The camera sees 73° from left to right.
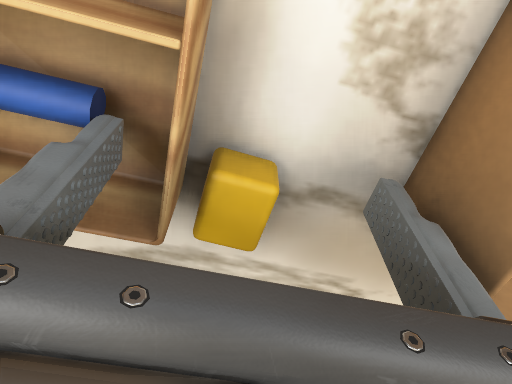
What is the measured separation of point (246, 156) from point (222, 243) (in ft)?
0.140

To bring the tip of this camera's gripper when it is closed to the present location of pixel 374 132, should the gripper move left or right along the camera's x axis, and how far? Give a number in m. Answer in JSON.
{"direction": "right", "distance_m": 0.057}

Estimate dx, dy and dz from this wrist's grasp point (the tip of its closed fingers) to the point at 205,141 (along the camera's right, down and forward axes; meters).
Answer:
(-0.023, -0.014, 0.014)

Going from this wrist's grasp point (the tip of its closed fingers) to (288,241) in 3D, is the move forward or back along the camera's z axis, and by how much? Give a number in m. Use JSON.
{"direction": "forward", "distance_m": 0.048}

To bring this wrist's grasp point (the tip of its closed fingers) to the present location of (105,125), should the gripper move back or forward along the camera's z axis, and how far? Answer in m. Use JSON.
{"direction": "back", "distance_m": 0.023}

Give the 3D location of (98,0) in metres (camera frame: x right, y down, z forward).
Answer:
(-0.054, -0.065, 0.119)

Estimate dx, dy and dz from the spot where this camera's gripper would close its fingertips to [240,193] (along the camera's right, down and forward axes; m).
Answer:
(-0.005, 0.011, -0.003)

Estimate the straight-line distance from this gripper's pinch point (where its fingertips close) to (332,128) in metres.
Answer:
0.043

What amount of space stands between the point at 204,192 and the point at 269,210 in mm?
30

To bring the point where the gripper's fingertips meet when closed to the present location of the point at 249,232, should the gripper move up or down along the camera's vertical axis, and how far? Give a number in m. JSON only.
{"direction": "down", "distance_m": 0.029}

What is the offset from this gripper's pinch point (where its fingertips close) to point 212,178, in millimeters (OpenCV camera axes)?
(-17, 4, -6)

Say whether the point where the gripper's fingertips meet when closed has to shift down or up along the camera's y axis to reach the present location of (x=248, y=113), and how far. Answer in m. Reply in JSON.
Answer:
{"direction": "up", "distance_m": 0.026}

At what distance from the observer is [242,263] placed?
210 millimetres

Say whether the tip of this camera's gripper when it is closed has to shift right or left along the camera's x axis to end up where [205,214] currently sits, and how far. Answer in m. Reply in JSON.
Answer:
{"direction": "left", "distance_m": 0.021}

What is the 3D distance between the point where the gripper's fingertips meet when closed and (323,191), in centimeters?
4.8

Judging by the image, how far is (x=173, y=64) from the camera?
14.4cm

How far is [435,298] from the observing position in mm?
103

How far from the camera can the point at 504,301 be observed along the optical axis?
142 millimetres

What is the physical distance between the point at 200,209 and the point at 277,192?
3.5cm

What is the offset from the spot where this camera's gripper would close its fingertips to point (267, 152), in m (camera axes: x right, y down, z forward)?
(0.007, -0.009, 0.017)
